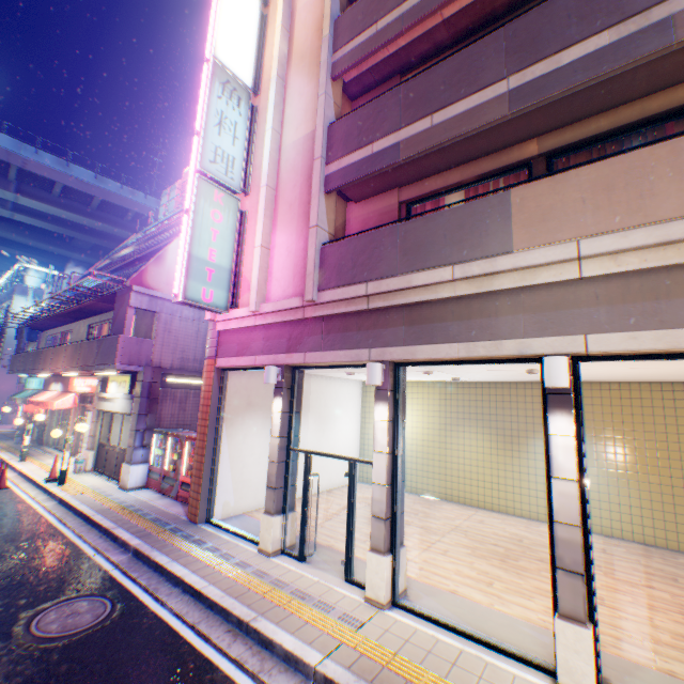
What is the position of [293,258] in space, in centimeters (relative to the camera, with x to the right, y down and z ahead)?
(-122, -211, 860)

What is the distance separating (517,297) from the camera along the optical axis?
5.32 m

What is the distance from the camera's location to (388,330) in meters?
6.62

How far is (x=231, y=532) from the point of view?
8695 millimetres

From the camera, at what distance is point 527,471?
11234 mm

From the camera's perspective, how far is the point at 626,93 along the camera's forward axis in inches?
222

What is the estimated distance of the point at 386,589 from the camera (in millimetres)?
5859

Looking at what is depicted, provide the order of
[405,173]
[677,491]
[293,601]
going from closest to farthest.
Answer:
[293,601] < [405,173] < [677,491]

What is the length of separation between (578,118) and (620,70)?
4.40 ft

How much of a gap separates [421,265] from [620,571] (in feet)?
26.9

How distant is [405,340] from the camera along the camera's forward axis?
637 cm

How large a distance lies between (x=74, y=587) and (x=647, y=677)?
9249 mm

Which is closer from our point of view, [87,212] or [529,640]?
[529,640]

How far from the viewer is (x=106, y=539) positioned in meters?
8.45

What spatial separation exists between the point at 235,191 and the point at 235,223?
0.96 metres

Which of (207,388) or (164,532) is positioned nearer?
(164,532)

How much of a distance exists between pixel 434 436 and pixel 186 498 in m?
8.94

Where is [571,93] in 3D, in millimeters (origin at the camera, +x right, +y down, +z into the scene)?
(3532, -3829, 5270)

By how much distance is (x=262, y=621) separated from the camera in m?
5.33

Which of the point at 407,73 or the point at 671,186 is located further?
the point at 407,73

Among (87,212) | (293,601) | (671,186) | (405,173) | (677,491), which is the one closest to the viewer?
(671,186)

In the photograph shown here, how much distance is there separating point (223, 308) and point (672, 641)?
10.7 metres

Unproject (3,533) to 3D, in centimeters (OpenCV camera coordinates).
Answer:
(-843, 478, 852)
